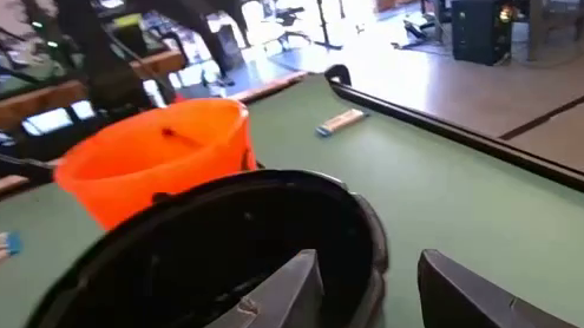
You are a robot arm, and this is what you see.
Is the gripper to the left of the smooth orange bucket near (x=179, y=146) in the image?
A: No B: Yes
A
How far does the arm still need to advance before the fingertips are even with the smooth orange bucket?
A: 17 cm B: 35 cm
B
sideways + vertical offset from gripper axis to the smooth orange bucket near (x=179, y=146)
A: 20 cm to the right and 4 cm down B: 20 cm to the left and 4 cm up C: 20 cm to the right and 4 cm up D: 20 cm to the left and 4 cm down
D
